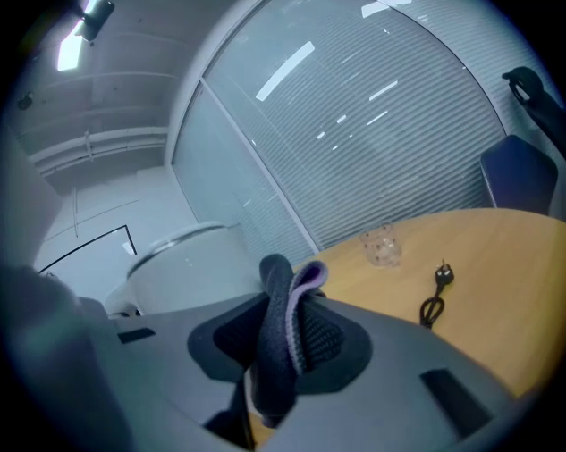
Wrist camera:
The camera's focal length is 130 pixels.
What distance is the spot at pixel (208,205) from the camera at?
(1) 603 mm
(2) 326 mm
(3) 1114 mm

(3)

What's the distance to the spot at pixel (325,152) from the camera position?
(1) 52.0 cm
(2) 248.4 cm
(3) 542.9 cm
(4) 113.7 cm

(1)

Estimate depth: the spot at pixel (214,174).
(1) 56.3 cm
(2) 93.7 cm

(2)

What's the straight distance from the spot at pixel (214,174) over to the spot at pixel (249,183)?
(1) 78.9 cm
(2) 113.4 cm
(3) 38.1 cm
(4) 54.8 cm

(3)

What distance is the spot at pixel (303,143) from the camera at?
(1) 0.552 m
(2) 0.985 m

(1)

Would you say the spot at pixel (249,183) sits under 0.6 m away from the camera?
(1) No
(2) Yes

(1)

